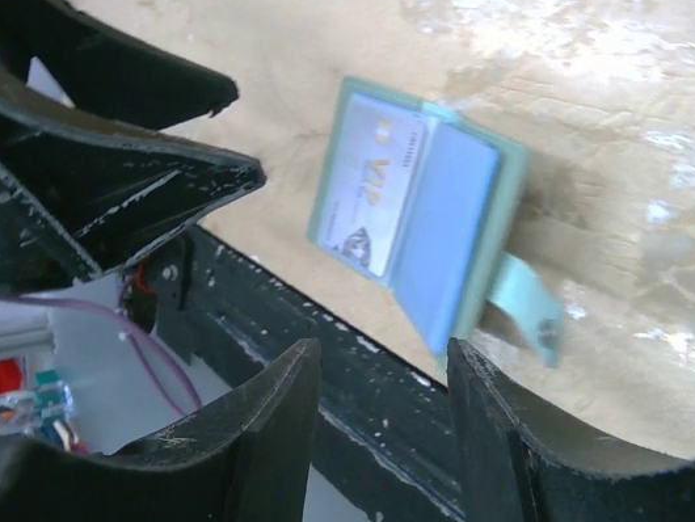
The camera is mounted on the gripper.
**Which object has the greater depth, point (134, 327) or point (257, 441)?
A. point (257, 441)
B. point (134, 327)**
B. point (134, 327)

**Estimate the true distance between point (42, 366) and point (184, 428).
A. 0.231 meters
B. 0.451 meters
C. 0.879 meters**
C. 0.879 meters

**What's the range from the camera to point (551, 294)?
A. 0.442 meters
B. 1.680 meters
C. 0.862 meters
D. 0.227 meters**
D. 0.227 meters

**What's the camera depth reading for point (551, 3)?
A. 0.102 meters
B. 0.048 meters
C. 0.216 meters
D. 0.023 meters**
C. 0.216 meters

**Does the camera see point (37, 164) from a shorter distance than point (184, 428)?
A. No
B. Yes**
A. No

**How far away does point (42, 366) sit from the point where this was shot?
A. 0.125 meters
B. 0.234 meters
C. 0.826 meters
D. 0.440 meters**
C. 0.826 meters

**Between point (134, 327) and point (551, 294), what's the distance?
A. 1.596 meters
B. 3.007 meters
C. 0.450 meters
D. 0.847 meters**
C. 0.450 meters

